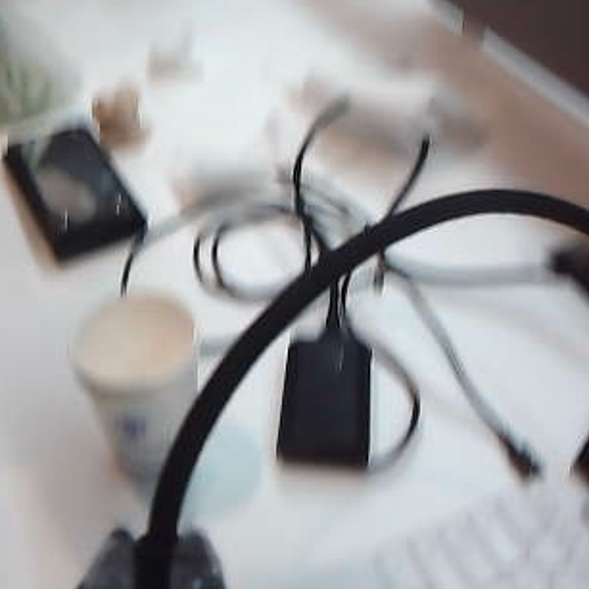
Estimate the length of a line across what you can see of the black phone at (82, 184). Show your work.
True size ≈ 7.8 cm
Opposite edges: (33, 211), (114, 167)
Apparent size = sqrt((114 - 33)^2 + (211 - 167)^2) = 92 px
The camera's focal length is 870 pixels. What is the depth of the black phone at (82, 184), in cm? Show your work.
Distance from the camera = focal length * true size / apparent size = 870 * 7.8 / 92 = 73.8 cm
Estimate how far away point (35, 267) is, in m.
0.696
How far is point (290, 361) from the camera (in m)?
0.566
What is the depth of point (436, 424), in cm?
53.6
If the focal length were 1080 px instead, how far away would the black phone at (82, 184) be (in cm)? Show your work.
Distance from the camera = focal length * true size / apparent size = 1080 * 7.8 / 92 = 91.6 cm
